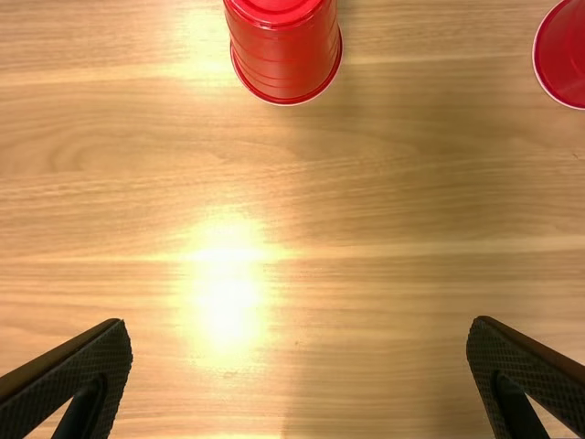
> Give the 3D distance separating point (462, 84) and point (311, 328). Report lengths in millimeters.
approx. 250 millimeters
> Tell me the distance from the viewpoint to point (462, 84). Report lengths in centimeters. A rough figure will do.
approx. 30 centimeters
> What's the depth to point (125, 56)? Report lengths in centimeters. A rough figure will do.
approx. 31 centimeters
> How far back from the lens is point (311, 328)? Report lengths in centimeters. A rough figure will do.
approx. 32 centimeters
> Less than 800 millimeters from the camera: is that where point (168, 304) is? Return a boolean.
true
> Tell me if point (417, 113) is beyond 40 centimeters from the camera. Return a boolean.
false
